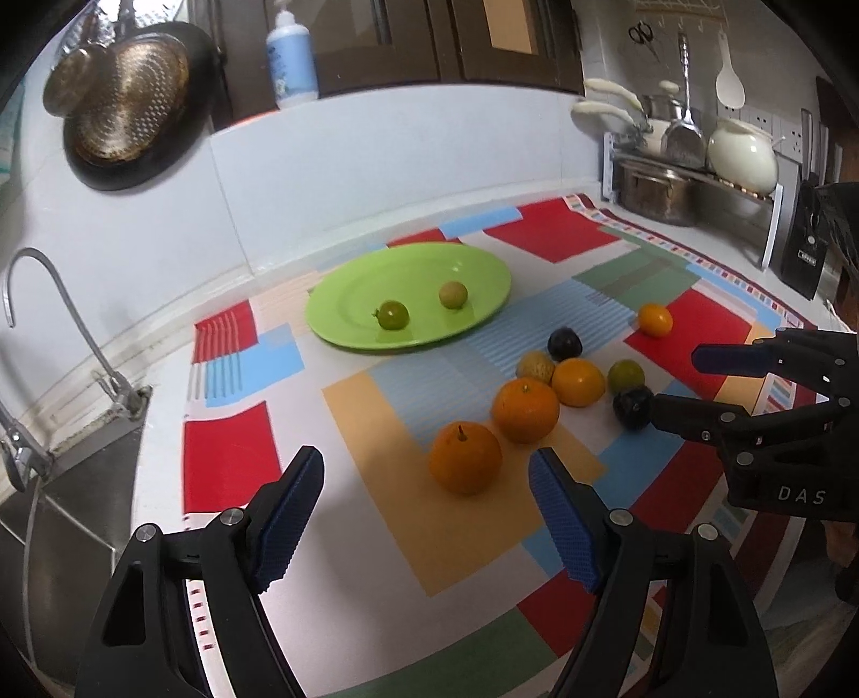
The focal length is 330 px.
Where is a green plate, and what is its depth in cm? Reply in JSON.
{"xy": [409, 275], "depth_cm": 38.5}
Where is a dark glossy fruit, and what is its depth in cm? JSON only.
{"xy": [565, 345], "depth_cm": 23.4}
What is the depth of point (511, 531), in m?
0.16
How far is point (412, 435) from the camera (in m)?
0.22
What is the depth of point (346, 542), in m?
0.16
